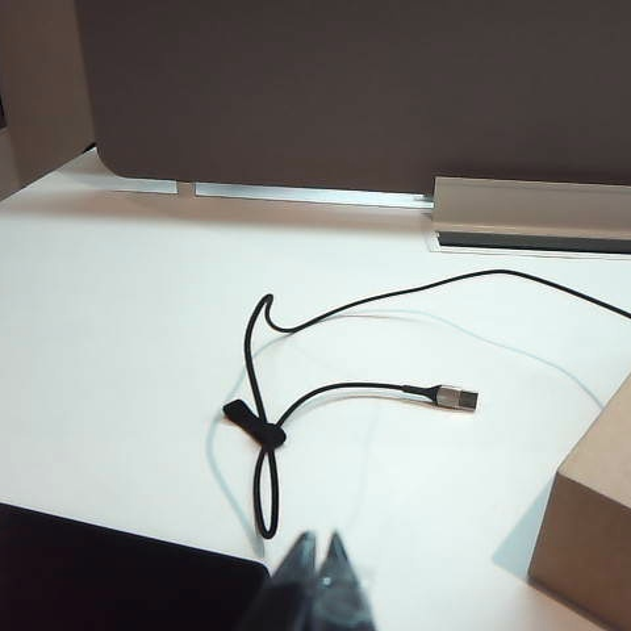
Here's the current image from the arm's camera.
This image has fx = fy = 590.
[request] Forward distance along the approach axis, fingertips to the black phone, in millimetres?
[reply] 112
[request] Need the vertical delta between the gripper's pointing axis and the black phone in end-effector coordinates. Answer in millimetres.
[reply] 147 down
[request] What lateral offset do the fingertips have to make up to be aligned with the black phone, in millimetres?
[reply] 149 left
